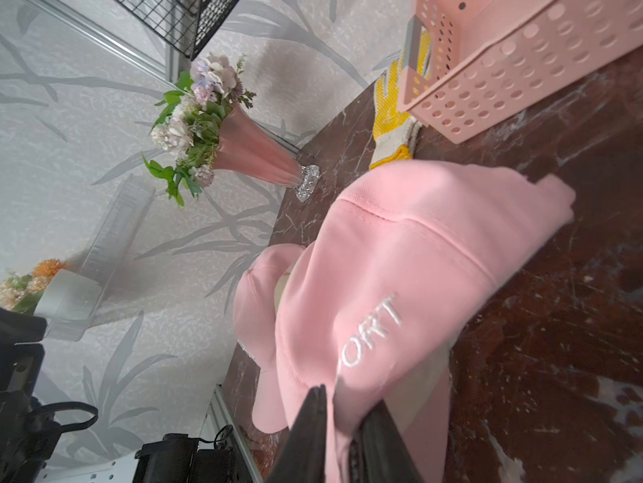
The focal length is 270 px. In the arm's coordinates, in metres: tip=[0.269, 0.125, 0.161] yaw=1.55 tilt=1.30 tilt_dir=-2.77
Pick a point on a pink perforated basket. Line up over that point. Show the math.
Pink perforated basket: at (508, 62)
Going straight down, the gripper lands at: (546, 427)
Error right in the image ≈ 0.086 m (measured in the arm's xy plane; from this camera angle, the point appears left of the landing spot)
Error up in the image ≈ 0.222 m
Image right, in the arm's axes = (cos(yaw), sin(yaw)) = (cos(1.55), sin(1.55)) = (0.021, 1.000)
Image up, in the arm's axes = (-sin(yaw), cos(yaw)) = (-1.000, 0.021)
Move = error right × image right + error up × image up = 0.086 × (0.021, 1.000) + 0.222 × (-1.000, 0.021) = (-0.220, 0.091) m
Goal = tip + move = (0.269, 0.125) + (-0.220, 0.091) = (0.049, 0.216) m
Distance to move = √((-0.220)² + 0.091²) = 0.238 m
Already lined up (within 0.02 m)? 0.238 ≥ 0.02, so no
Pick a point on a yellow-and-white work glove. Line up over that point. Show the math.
Yellow-and-white work glove: at (390, 138)
Going straight down, the gripper lands at: (546, 427)
Error right in the image ≈ -0.067 m
Error up in the image ≈ 0.344 m
Image right, in the arm's axes = (cos(yaw), sin(yaw)) = (cos(1.55), sin(1.55)) = (0.021, 1.000)
Image up, in the arm's axes = (-sin(yaw), cos(yaw)) = (-1.000, 0.021)
Move = error right × image right + error up × image up = -0.067 × (0.021, 1.000) + 0.344 × (-1.000, 0.021) = (-0.345, -0.060) m
Goal = tip + move = (0.269, 0.125) + (-0.345, -0.060) = (-0.076, 0.065) m
Distance to move = √((-0.345)² + (-0.060)²) = 0.350 m
Already lined up (within 0.02 m)? 0.350 ≥ 0.02, so no
